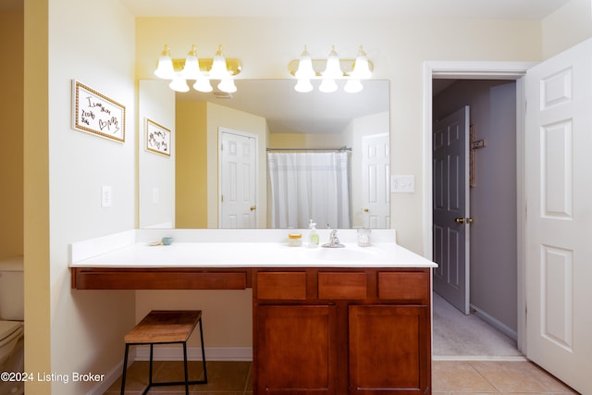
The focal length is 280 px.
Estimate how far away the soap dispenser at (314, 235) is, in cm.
190.5
